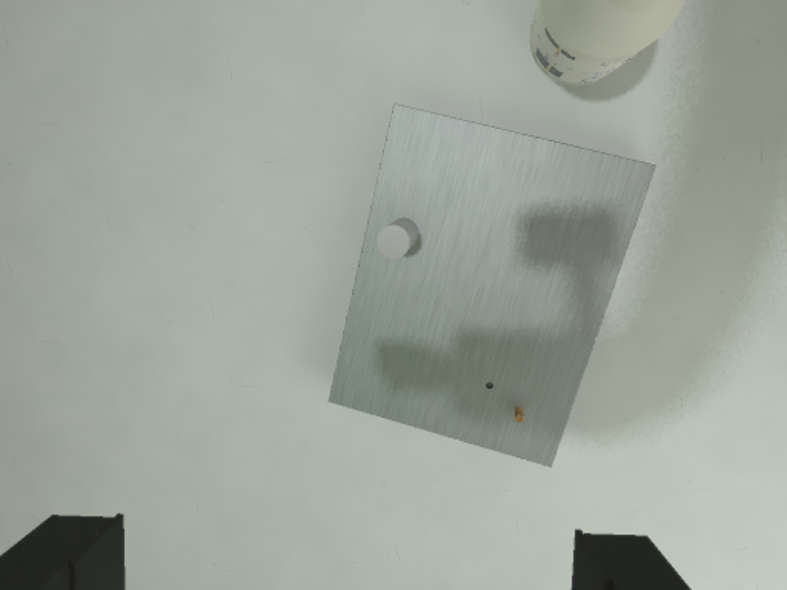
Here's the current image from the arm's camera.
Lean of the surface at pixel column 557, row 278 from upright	90 degrees
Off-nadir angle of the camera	17 degrees
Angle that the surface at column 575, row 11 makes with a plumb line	28 degrees
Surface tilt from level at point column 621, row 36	62 degrees
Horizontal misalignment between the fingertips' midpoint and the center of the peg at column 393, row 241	2 inches
